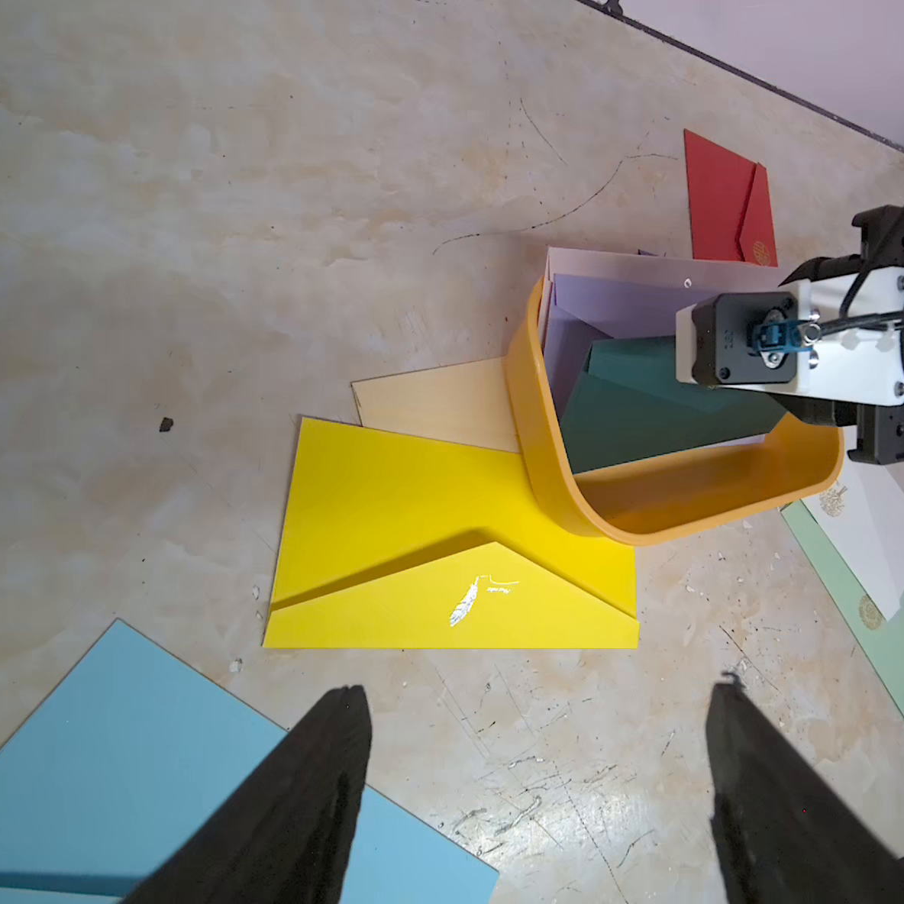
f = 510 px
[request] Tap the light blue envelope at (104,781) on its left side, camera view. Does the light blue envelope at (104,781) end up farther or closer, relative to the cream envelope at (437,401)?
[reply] closer
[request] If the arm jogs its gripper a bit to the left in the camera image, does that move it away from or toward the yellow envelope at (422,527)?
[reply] toward
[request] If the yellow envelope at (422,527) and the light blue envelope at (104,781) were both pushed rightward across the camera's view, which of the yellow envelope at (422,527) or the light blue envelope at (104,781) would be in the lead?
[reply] the yellow envelope
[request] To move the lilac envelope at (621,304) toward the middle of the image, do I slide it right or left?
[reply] left
